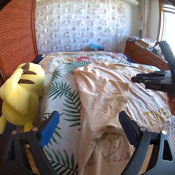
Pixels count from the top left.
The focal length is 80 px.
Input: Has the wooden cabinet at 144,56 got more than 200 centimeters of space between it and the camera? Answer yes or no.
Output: no
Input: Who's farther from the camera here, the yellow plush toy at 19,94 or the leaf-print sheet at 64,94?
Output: the yellow plush toy
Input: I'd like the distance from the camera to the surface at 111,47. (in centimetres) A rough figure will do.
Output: around 192 centimeters
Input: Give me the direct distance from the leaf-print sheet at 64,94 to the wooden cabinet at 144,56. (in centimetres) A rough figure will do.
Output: around 184 centimeters
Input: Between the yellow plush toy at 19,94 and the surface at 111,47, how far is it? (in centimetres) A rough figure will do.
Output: around 217 centimeters
